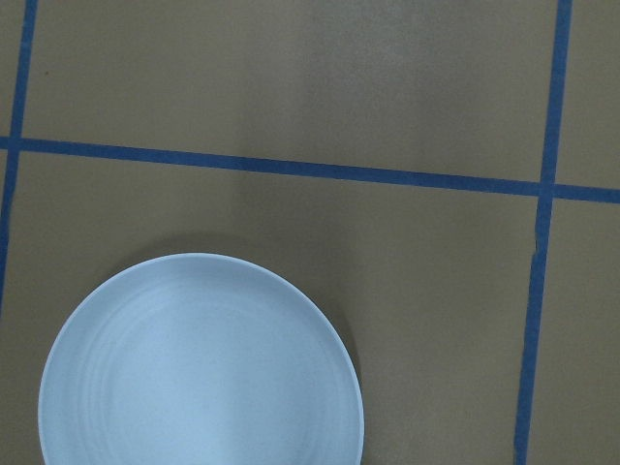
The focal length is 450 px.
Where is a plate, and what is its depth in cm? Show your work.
Position in the image: (197, 358)
Edge pixels: (47, 359), (349, 359)
Size in the image = 349 − 47 = 302 px
Actual size ≈ 21.7 cm
Distance from the camera = focal length × actual size ÷ size in the image = 450 × 21.7 ÷ 302 = 32.3 cm
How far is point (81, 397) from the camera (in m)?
0.332
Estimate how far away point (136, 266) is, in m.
0.317
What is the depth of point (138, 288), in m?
0.328
